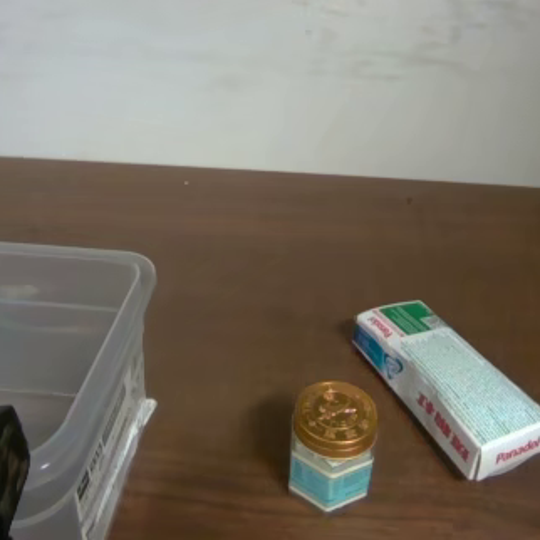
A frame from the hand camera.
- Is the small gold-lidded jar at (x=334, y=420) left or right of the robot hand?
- The small gold-lidded jar at (x=334, y=420)? right.
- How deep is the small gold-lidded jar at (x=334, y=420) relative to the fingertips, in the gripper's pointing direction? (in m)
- Roughly 0.120 metres ahead of the tips.
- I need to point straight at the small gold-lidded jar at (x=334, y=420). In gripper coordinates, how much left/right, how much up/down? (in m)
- The gripper should go 0.021 metres to the right and 0.108 metres down.
